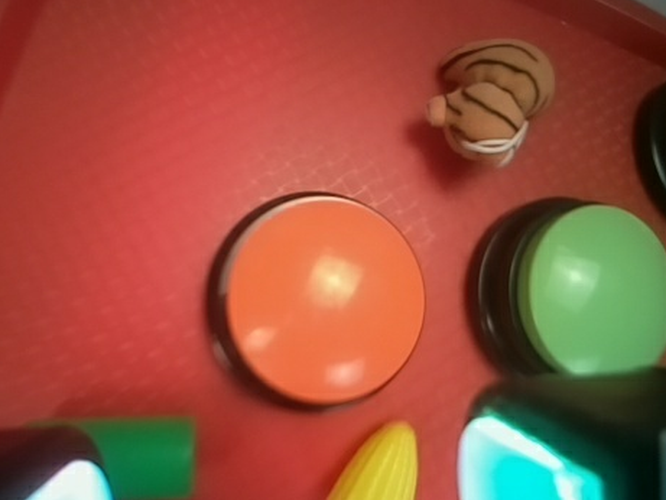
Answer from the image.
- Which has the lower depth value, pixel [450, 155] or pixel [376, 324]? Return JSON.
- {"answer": "pixel [376, 324]"}
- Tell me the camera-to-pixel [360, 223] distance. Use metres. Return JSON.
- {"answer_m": 0.170}
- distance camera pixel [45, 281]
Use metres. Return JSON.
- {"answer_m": 0.170}
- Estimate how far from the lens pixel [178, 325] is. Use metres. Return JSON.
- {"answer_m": 0.177}
